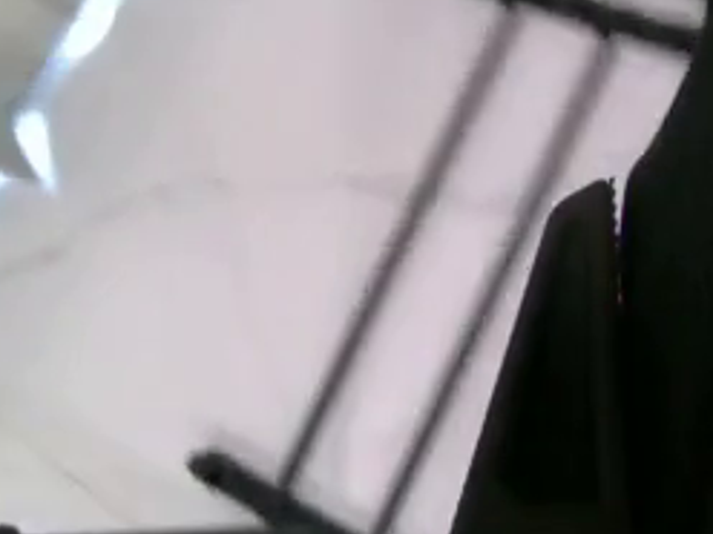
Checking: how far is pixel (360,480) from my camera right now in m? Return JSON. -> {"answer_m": 1.15}
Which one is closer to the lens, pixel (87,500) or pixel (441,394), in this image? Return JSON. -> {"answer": "pixel (441,394)"}
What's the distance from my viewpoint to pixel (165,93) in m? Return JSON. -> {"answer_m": 1.44}
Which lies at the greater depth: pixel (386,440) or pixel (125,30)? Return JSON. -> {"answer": "pixel (125,30)"}
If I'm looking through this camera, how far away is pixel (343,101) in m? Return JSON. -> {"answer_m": 1.30}
